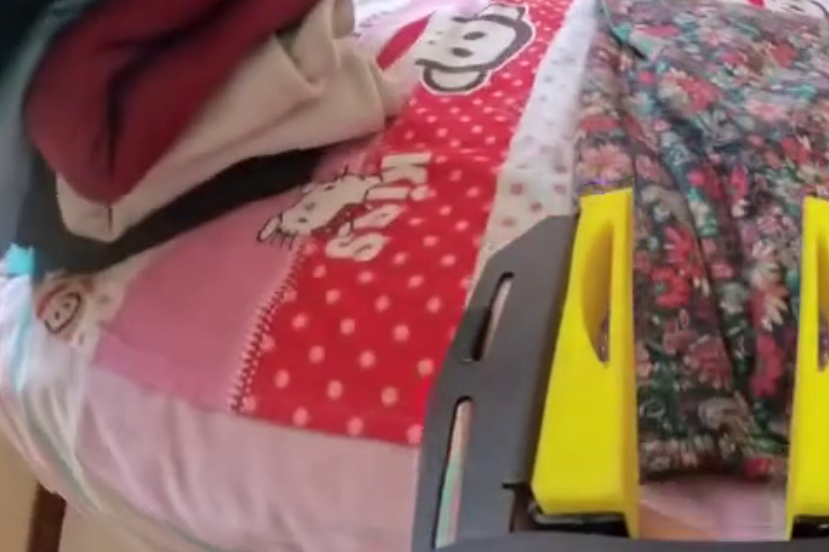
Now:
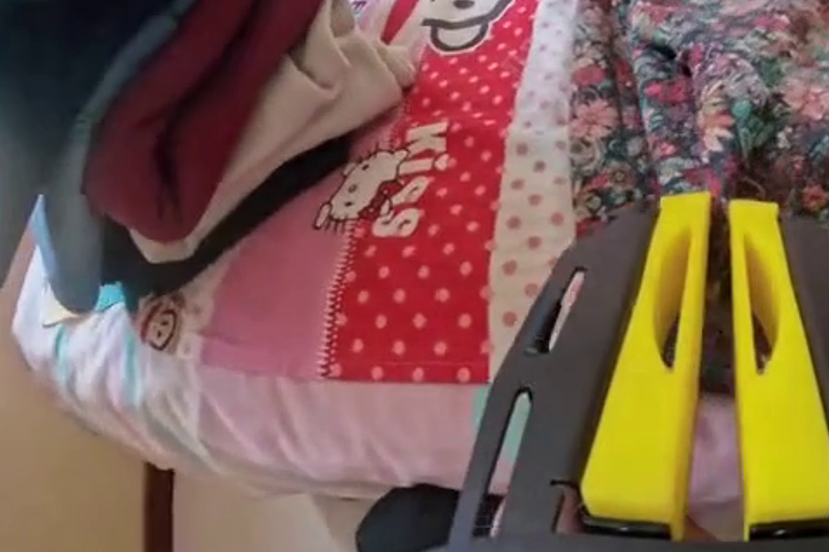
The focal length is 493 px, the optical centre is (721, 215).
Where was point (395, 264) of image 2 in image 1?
[347, 290]
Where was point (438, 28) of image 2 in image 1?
[432, 69]
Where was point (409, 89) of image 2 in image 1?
[392, 119]
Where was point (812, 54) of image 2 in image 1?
[827, 130]
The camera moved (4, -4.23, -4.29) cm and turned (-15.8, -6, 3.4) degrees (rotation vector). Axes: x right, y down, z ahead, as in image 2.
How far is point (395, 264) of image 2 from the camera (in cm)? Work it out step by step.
In image 1: (347, 290)
Lens distortion: too large to triangulate
Depth ≈ 26.7 cm
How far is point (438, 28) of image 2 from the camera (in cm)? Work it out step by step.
In image 1: (432, 69)
Lens distortion: too large to triangulate
Depth ≈ 40.6 cm
